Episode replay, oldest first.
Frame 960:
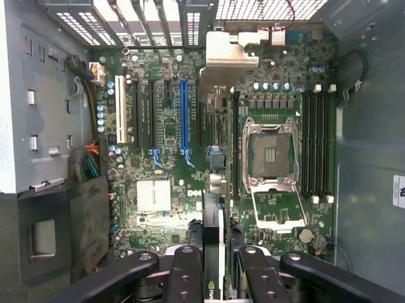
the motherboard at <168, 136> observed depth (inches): 13.1
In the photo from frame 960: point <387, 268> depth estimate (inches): 9.7
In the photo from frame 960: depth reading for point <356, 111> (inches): 11.8
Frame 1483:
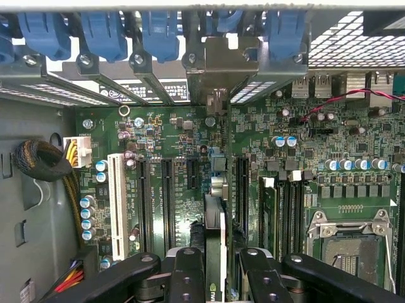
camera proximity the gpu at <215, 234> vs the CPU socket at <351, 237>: gpu
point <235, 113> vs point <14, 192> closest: point <14, 192>
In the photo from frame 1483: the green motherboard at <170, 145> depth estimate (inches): 8.1
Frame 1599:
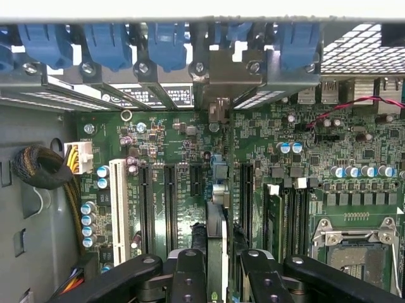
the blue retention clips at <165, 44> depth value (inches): 3.0
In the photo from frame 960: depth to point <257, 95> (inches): 13.1
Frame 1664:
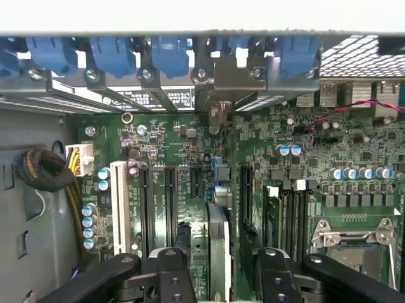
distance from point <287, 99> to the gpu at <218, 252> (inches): 3.5
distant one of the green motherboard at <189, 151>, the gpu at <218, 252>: green motherboard
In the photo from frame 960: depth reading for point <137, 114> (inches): 13.0
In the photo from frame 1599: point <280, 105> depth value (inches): 7.8
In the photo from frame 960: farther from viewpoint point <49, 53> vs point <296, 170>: point <296, 170>
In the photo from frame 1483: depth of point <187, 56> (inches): 3.8
